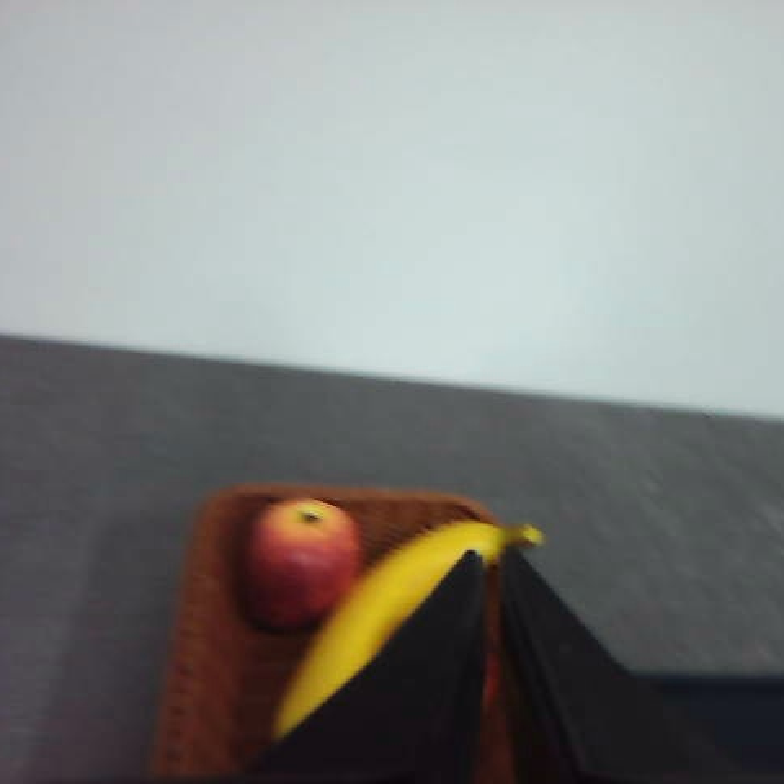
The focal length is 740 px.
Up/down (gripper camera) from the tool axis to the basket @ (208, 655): Down
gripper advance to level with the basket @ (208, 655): 20 centimetres
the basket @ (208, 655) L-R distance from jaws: 15 centimetres to the left
